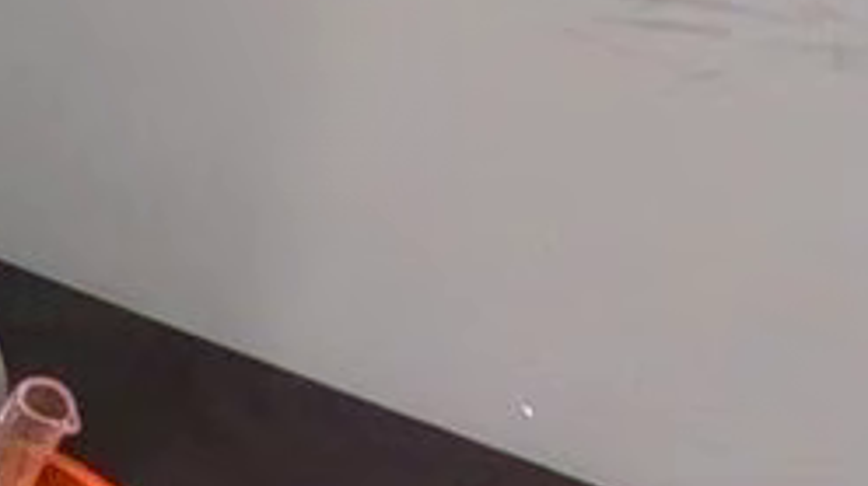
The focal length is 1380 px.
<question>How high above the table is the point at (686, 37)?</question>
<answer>0.152 m</answer>
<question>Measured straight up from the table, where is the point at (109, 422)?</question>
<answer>0.000 m</answer>
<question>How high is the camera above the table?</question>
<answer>0.238 m</answer>
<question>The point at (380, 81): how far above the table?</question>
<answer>0.117 m</answer>
